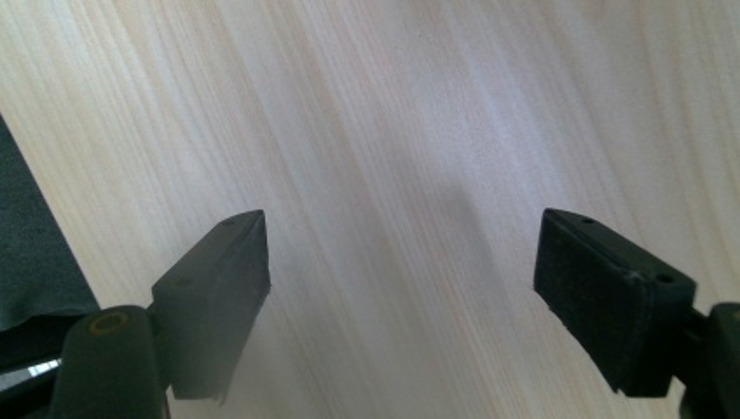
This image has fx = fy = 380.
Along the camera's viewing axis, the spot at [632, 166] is 0.15 m out.
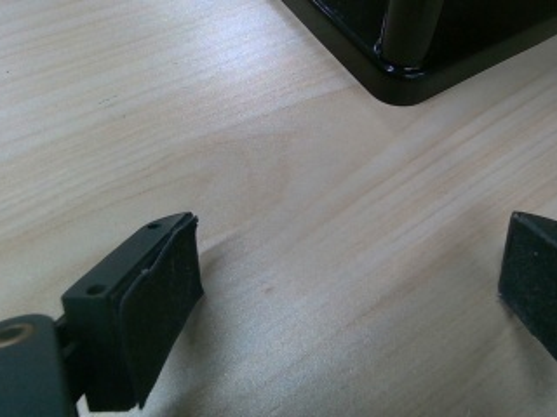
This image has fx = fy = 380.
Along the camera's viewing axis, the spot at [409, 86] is 0.12 m out.
